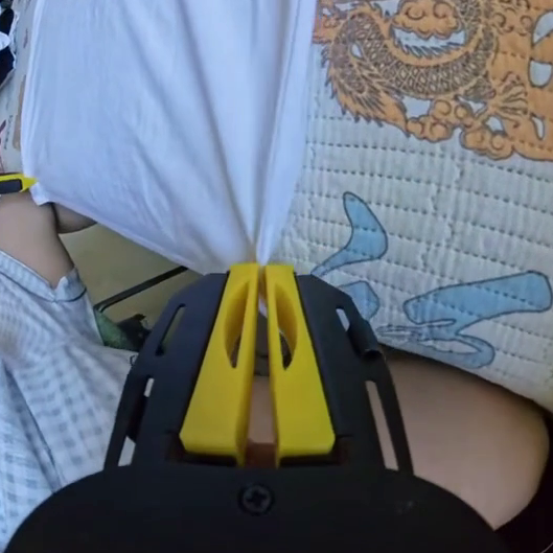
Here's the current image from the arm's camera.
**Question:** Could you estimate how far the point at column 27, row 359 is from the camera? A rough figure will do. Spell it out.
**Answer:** two hundred forty-nine millimetres

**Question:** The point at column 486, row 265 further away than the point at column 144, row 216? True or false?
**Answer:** false

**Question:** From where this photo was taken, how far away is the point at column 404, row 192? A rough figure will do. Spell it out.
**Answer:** one hundred eighteen millimetres

